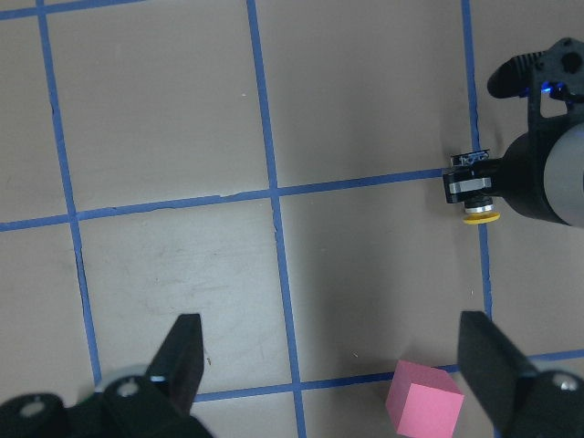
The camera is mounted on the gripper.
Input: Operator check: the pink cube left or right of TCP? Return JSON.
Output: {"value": "right"}
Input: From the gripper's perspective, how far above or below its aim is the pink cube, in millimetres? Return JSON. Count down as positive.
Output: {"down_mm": 211}
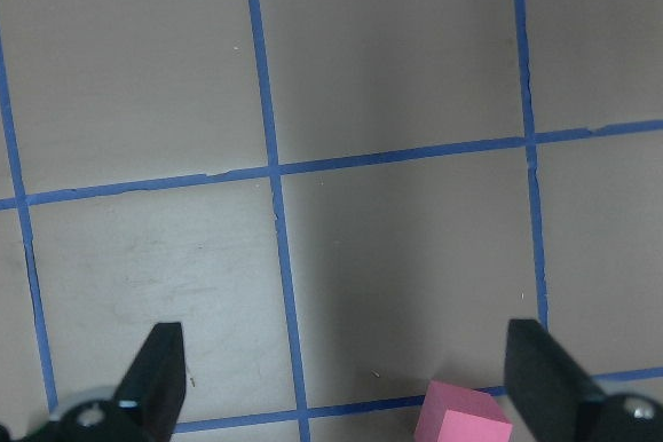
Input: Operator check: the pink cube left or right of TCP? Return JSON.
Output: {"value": "right"}
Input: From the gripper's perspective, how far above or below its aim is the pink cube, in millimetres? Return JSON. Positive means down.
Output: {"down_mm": 211}
